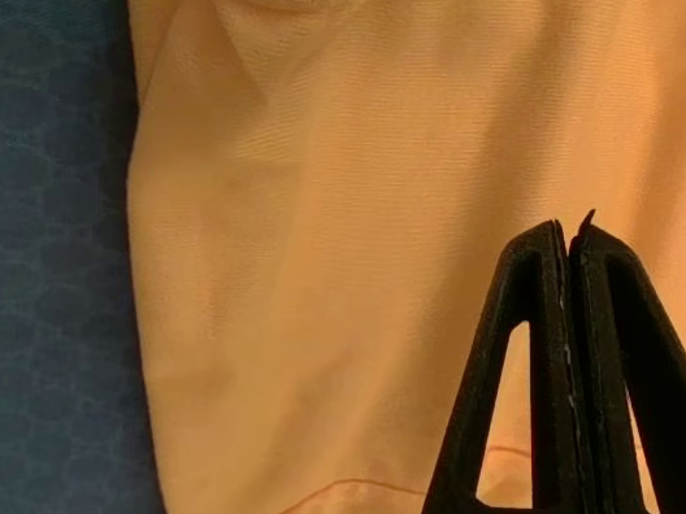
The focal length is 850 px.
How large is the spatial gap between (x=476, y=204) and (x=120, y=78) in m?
0.06

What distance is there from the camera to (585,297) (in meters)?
0.10

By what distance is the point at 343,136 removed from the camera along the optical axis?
130 millimetres

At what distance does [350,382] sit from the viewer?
6.14 inches

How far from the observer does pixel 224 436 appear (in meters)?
0.15

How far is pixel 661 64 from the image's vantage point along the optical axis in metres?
0.14

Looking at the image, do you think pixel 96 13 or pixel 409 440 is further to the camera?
pixel 409 440

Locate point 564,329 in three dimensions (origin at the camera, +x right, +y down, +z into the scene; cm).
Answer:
(2.7, 0.9, 9.9)

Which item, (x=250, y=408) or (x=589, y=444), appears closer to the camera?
(x=589, y=444)

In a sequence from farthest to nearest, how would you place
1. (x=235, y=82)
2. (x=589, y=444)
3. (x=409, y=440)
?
1. (x=409, y=440)
2. (x=235, y=82)
3. (x=589, y=444)

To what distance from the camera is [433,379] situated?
16.1 cm

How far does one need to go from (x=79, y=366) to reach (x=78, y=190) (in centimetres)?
3.1

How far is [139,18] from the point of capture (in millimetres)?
117

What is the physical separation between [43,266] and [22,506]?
49 mm

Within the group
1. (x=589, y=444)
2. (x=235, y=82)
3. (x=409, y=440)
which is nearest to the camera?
(x=589, y=444)

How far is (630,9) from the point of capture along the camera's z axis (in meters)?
0.14

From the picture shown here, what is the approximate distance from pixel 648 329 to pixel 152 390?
8.4 centimetres

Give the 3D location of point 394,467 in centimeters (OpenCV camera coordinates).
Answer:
(1.1, 4.3, 17.1)

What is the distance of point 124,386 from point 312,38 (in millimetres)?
70

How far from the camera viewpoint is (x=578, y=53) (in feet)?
0.44

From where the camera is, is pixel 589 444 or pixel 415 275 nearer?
pixel 589 444

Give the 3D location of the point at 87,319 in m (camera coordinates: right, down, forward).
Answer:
(-0.039, 0.010, 0.141)
